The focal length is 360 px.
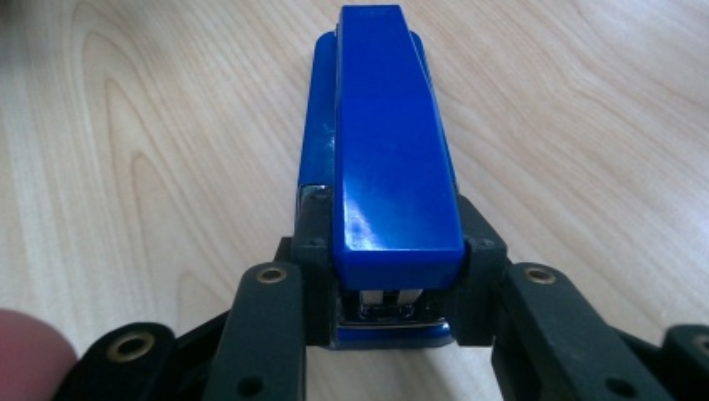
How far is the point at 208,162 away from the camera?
0.147 metres

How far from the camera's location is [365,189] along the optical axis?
80 millimetres

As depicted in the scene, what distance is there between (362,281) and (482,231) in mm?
28

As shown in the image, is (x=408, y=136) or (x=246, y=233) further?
(x=246, y=233)

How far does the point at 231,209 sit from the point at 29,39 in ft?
0.509

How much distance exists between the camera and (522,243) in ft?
0.420

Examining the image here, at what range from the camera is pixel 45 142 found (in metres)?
0.154

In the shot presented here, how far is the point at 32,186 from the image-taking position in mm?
144

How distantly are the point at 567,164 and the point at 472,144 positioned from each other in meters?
0.037

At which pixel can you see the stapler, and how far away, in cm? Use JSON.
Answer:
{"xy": [388, 142], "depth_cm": 8.7}

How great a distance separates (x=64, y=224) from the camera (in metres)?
0.136

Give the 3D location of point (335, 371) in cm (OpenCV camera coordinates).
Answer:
(-0.6, 5.2, 11.0)

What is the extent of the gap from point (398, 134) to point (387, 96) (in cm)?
1.4

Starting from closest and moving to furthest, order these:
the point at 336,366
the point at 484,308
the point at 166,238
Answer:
1. the point at 484,308
2. the point at 336,366
3. the point at 166,238

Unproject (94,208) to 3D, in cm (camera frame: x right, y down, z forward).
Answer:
(-9.9, 0.3, 13.8)

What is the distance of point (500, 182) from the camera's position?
13.9 centimetres

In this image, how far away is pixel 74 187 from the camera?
5.62 inches

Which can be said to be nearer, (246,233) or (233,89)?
(246,233)
